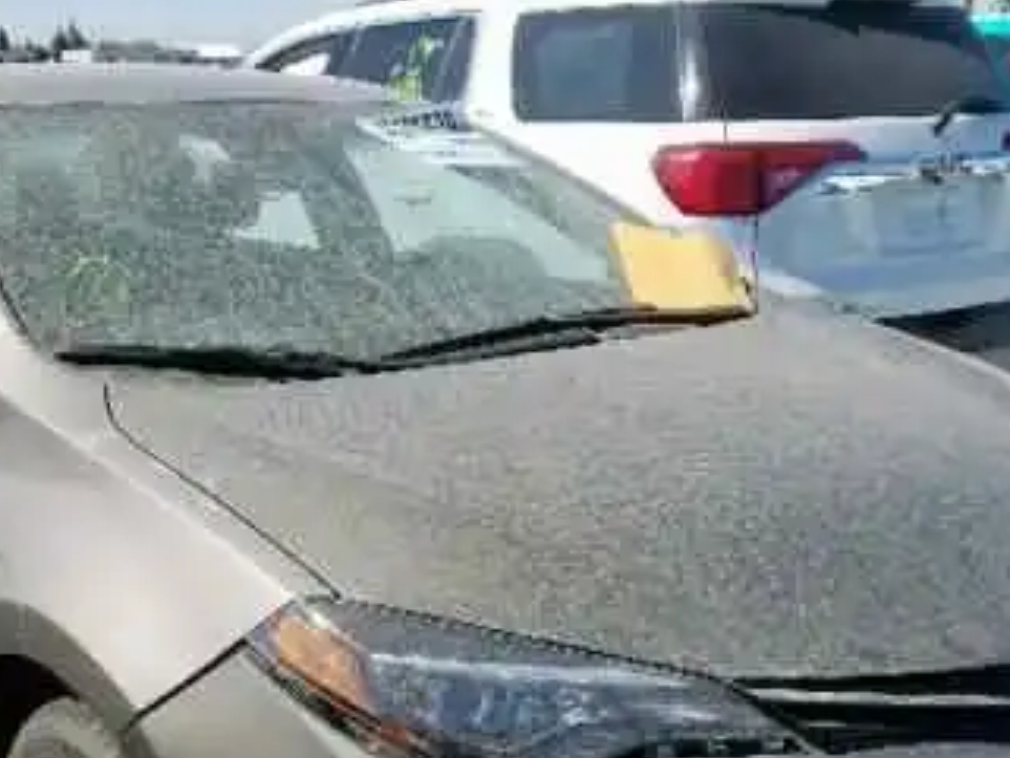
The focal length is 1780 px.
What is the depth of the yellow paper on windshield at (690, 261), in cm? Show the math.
Edge pixels: (617, 263), (746, 277)
Actual span ≈ 25.6 cm
Span in pixels = √((746 − 617)² + (277 − 263)²) = 130 px
Depth = focal length × actual span ÷ span in pixels = 1780 × 25.6 ÷ 130 = 350.5 cm
